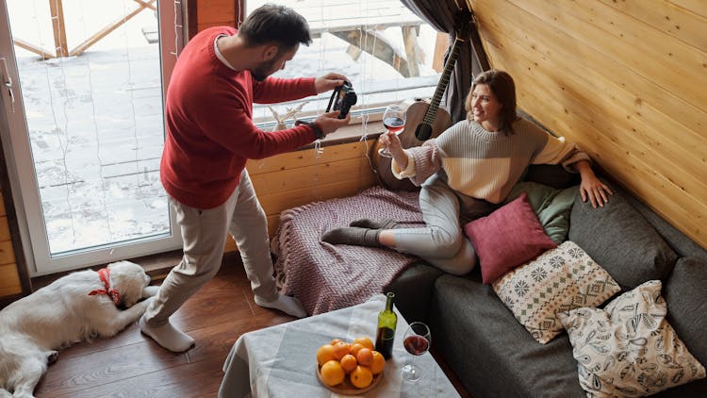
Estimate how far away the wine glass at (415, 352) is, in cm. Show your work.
Edge pixels: (421, 322), (406, 380)
Real size ~ 18.8 cm
Size in pixels = sqrt((421 - 406)**2 + (380 - 322)**2) = 60 px
Focal length ~ 680 px
Depth = focal length * real size / size in pixels = 680 * 18.8 / 60 = 213.1 cm
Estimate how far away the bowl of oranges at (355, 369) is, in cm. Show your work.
Edge pixels: (316, 366), (385, 366)
Real size ~ 21.0 cm
Size in pixels = 385 - 316 = 69 px
Depth = focal length * real size / size in pixels = 680 * 21.0 / 69 = 207.0 cm
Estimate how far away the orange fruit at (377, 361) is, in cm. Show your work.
Edge pixels: (376, 351), (374, 374)
Real size ~ 7.2 cm
Size in pixels = sqrt((376 - 374)**2 + (374 - 351)**2) = 23 px
Depth = focal length * real size / size in pixels = 680 * 7.2 / 23 = 212.9 cm
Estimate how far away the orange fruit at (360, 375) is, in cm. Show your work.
Edge pixels: (349, 377), (373, 377)
Real size ~ 7.3 cm
Size in pixels = 373 - 349 = 24 px
Depth = focal length * real size / size in pixels = 680 * 7.3 / 24 = 206.8 cm
